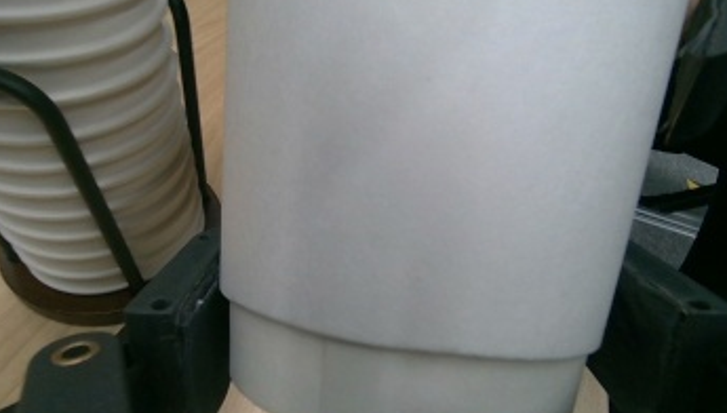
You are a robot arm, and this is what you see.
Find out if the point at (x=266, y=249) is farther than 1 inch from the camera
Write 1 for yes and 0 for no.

1

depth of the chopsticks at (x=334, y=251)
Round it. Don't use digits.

can't see any chopsticks

